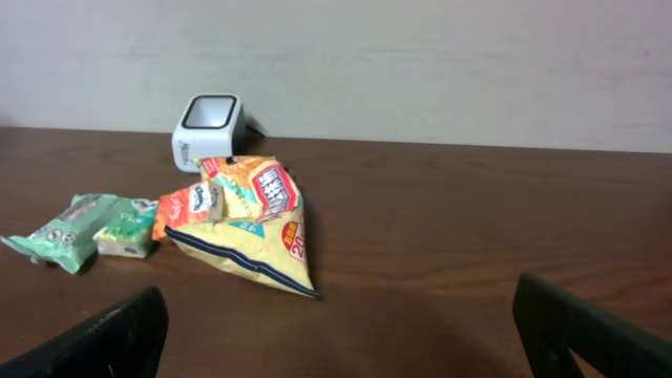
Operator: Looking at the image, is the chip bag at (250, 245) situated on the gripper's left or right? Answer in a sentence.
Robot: I'm going with left.
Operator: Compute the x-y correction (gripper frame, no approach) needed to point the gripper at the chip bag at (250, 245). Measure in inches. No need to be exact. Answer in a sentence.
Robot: To center the chip bag at (250, 245) on the tool axis, the gripper moves 3 inches left and 3 inches down.
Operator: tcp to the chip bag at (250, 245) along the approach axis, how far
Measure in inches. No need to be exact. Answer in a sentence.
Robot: I'd say 6 inches.
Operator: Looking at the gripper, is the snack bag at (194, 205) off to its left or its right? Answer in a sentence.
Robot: Pretty sure it's left.
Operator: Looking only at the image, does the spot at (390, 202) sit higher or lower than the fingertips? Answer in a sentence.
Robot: The spot at (390, 202) is higher in the image.
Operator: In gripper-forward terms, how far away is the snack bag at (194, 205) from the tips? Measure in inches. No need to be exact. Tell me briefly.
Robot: Looks like 9 inches.
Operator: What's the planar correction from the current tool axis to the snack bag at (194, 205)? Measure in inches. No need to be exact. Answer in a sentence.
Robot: The gripper should go 6 inches left and 4 inches down.
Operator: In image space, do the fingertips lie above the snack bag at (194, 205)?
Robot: No.
